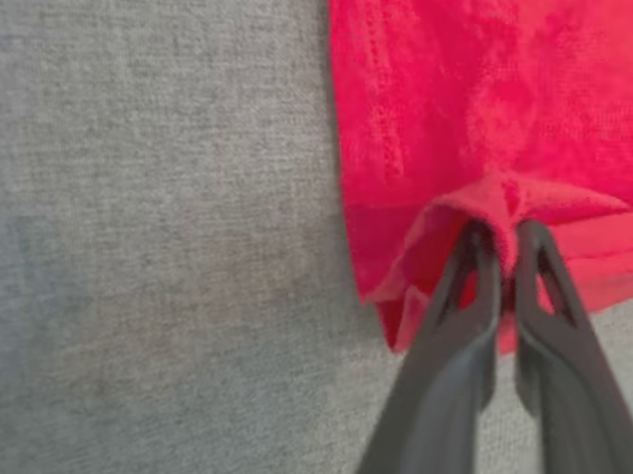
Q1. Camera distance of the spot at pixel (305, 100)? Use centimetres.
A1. 13.8cm

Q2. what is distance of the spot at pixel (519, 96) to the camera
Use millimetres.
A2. 155mm

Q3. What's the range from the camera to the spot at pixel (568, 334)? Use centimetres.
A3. 7.3cm

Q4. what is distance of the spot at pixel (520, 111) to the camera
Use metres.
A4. 0.156m

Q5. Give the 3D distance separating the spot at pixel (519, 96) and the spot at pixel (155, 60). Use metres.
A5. 0.091m

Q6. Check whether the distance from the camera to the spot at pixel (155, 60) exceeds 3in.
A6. Yep

